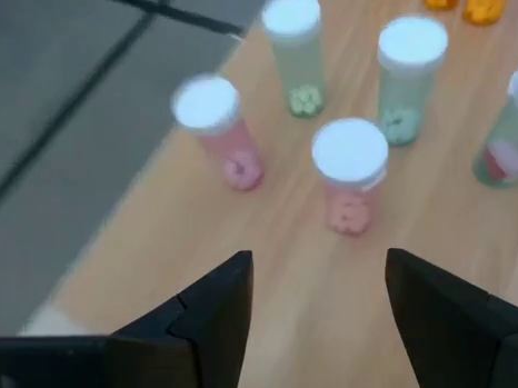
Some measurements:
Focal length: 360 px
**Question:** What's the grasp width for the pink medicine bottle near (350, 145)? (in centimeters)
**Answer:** The pink medicine bottle near (350, 145): about 2.2 centimeters.

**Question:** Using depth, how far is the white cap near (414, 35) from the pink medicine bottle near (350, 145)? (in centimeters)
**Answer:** approx 5.7 centimeters

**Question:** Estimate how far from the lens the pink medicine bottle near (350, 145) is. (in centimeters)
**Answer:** The depth is 12.5 centimeters.

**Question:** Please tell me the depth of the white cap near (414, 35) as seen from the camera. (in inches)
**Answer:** Roughly 5.6 inches.

